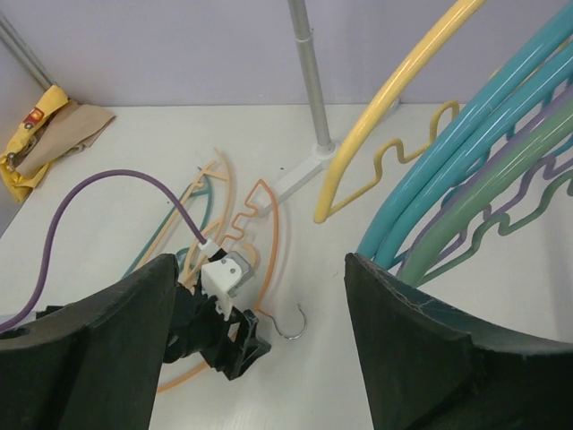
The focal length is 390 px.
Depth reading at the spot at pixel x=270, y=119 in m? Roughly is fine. About 0.85m from the camera.
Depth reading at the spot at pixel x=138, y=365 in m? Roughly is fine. About 0.10m from the camera.
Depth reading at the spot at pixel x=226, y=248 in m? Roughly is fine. About 0.68m from the camera.
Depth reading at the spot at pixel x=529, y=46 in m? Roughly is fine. About 0.18m from the camera.
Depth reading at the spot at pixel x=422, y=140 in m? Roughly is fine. About 0.73m from the camera.
